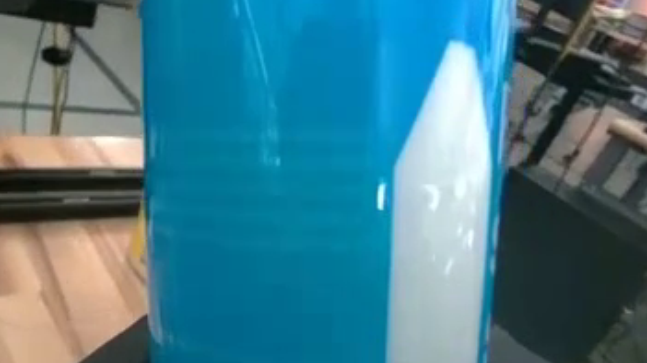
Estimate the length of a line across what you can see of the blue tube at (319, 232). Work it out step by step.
Actual size ≈ 4.7 cm
Edges: (148, 232), (496, 232)
Size in the image = 496 - 148 = 348 px
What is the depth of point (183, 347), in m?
0.08
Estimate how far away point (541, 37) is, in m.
2.59
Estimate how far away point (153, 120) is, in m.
0.08
